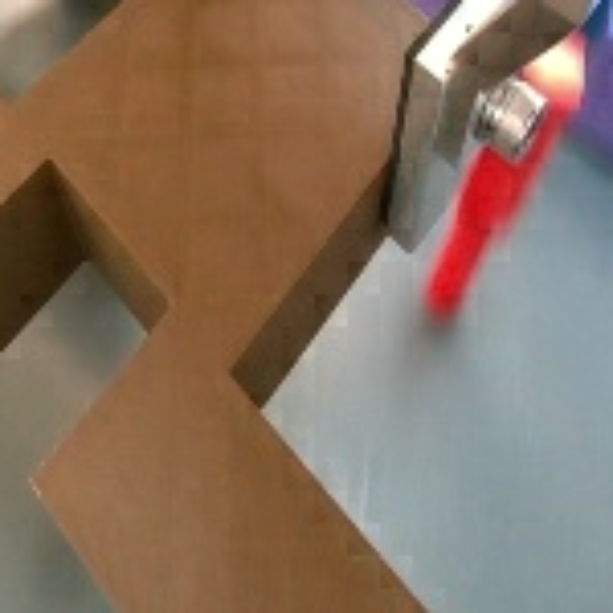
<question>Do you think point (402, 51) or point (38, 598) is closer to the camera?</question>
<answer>point (402, 51)</answer>
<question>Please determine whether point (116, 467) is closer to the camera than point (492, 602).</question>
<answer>yes</answer>
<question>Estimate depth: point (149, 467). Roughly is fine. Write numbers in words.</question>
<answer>one hundred millimetres</answer>
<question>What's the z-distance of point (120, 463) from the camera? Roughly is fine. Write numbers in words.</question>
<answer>one hundred millimetres</answer>
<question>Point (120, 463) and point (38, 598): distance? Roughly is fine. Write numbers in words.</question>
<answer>one hundred twenty-four millimetres</answer>
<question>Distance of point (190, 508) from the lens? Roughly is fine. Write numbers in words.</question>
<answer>ninety-eight millimetres</answer>
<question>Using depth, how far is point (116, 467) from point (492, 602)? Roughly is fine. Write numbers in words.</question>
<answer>one hundred sixty-seven millimetres</answer>
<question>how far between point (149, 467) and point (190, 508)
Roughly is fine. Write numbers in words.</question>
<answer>eight millimetres</answer>
